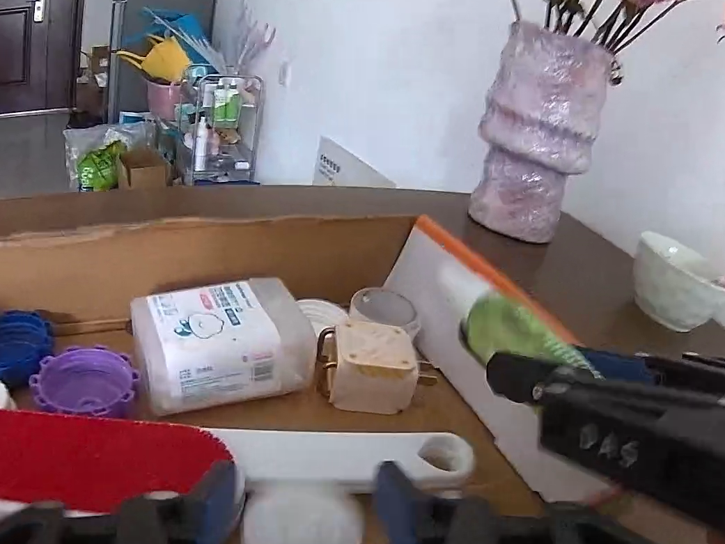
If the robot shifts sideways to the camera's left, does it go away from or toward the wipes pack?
toward
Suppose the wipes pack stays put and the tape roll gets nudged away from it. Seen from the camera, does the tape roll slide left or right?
right
